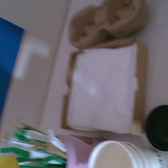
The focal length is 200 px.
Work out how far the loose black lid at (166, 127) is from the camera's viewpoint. 15.0 inches
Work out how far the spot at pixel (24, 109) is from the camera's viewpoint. 25.5 inches
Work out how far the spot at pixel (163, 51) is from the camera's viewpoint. 17.1 inches
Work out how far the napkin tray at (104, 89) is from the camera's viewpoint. 19.3 inches
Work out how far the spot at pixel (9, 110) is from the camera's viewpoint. 24.3 inches
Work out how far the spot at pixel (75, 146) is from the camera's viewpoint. 14.6 inches
